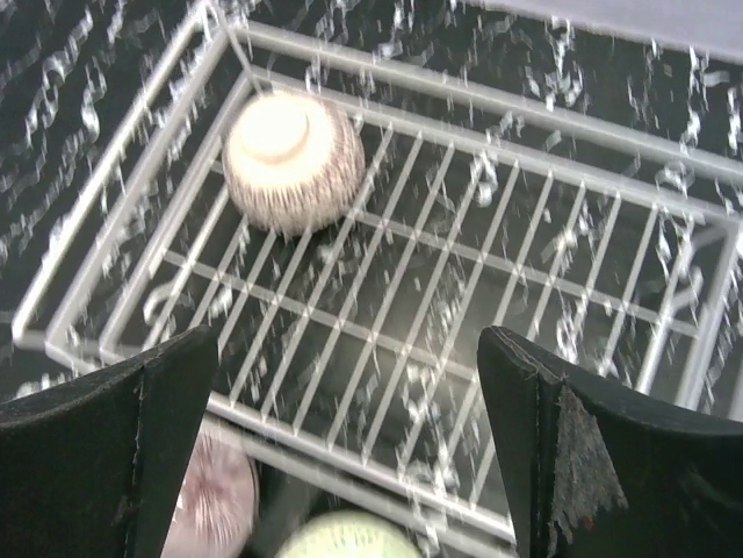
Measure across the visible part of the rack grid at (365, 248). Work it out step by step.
Actual span ≈ 56.1 cm
Edges: (117, 134), (699, 403)
Apparent span = sqrt((699 - 117)^2 + (403 - 134)^2) = 641 px
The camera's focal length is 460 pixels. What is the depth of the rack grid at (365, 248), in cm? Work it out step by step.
Distance from the camera = focal length * actual span / apparent span = 460 * 56.1 / 641 = 40.3 cm
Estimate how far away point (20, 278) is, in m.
0.419
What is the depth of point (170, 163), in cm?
43.2
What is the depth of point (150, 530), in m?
0.101
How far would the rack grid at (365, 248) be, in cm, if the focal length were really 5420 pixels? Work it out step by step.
Distance from the camera = focal length * actual span / apparent span = 5420 * 56.1 / 641 = 474.4 cm
